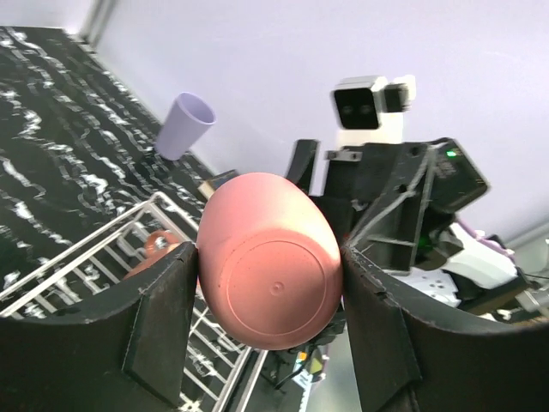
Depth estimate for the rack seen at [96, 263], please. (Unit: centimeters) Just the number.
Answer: 47.6
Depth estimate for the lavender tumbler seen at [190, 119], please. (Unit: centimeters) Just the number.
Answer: 63.3
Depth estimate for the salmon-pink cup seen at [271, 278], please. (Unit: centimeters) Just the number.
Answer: 12.3
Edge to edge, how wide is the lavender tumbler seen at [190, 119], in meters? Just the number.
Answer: 0.072
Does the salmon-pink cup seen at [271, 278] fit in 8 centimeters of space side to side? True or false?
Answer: True.
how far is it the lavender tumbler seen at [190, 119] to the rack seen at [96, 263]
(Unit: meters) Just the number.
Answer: 0.309
